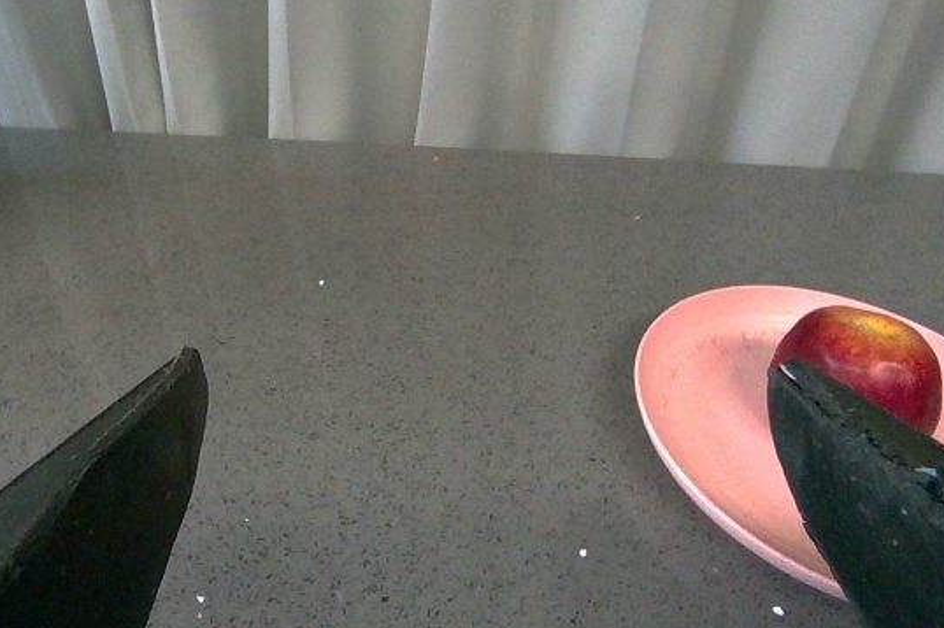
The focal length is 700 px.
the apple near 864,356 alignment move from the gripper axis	Right 22 centimetres, then down 16 centimetres
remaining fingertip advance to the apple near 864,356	20 centimetres
